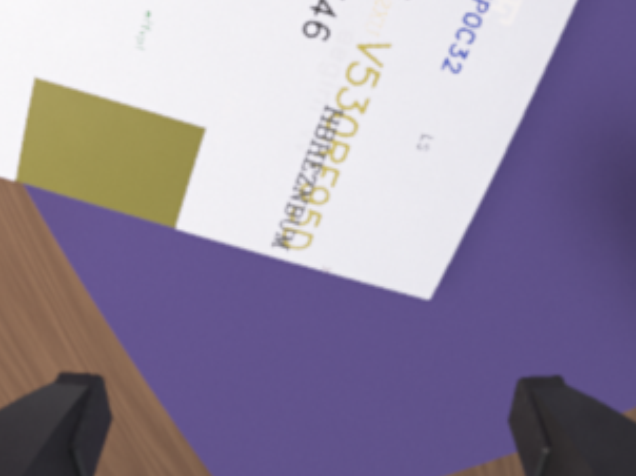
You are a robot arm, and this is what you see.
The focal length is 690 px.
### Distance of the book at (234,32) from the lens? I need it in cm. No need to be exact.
24 cm

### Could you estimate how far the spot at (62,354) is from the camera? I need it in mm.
331 mm

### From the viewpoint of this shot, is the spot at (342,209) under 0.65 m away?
yes

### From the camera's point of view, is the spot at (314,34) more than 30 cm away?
no

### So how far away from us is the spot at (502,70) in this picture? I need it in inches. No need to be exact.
10 in

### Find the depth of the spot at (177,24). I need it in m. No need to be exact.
0.24 m

